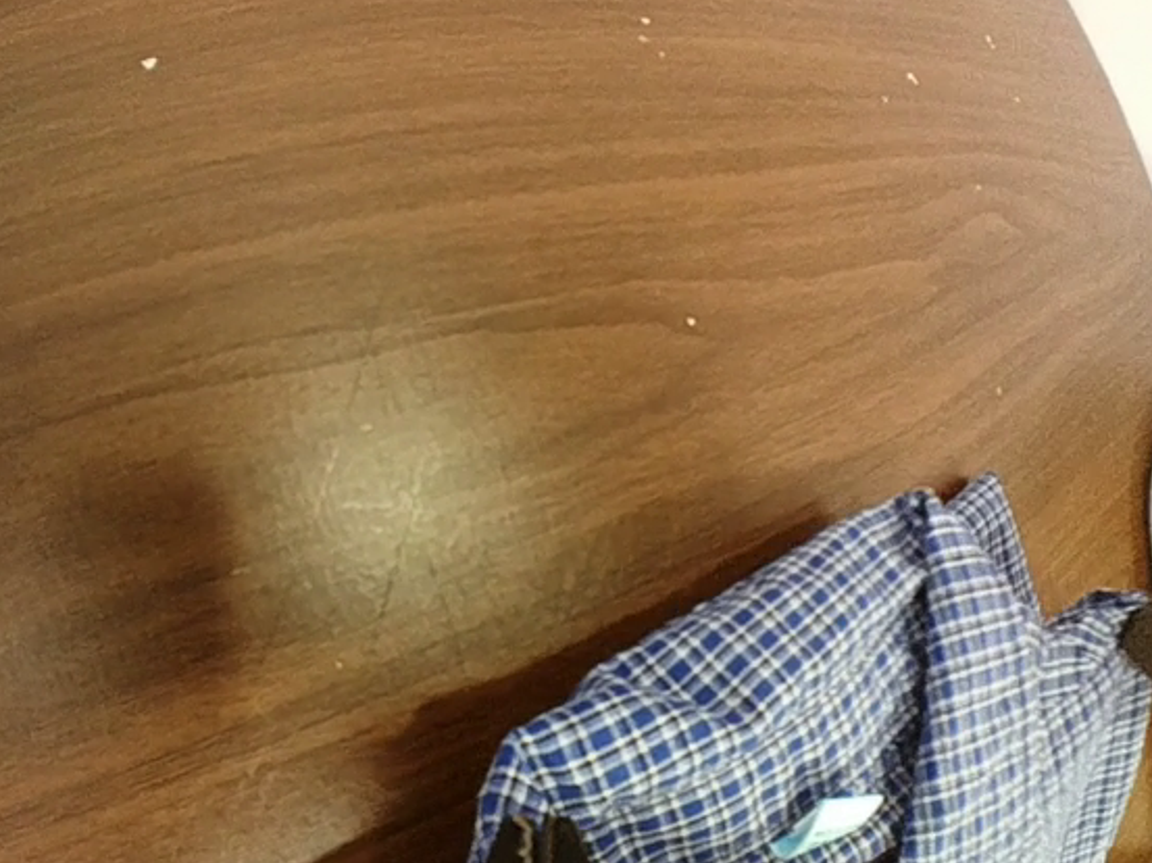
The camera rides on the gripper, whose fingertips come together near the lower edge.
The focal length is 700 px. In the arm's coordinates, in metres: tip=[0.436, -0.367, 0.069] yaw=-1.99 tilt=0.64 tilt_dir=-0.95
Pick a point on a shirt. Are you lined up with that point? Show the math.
Shirt: at (884, 661)
Spot straight below the gripper: (482, 792)
Offset right in the image ≈ 0.096 m
Offset up in the image ≈ 0.018 m
Image right, in the arm's axes = (cos(yaw), sin(yaw)) = (cos(-1.99), sin(-1.99)) = (-0.407, -0.913)
Image up, in the arm's axes = (-sin(yaw), cos(yaw)) = (0.913, -0.407)
Move = offset right × image right + offset up × image up = 0.096 × (-0.407, -0.913) + 0.018 × (0.913, -0.407) = (-0.023, -0.095) m
New position = tip + move = (0.436, -0.367) + (-0.023, -0.095) = (0.413, -0.462) m
Length of the move = √((-0.023)² + (-0.095)²) = 0.098 m
Lined up (within 0.02 m)? 0.098 ≥ 0.02, so no
